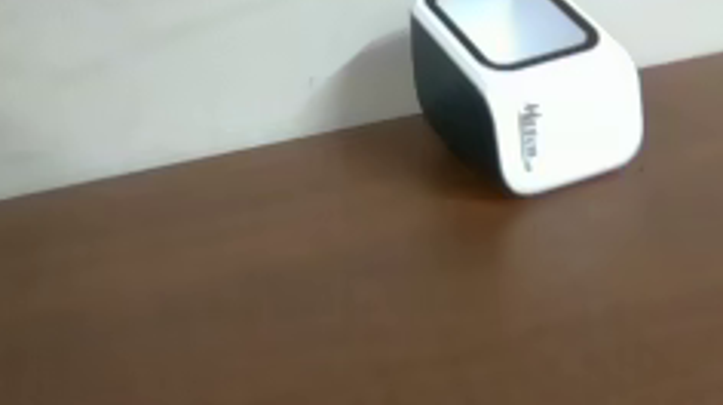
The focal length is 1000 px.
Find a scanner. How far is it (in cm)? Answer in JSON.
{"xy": [525, 84], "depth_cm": 51.6}
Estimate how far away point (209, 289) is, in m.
0.50
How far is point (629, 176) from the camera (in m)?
0.55
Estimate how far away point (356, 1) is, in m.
0.62
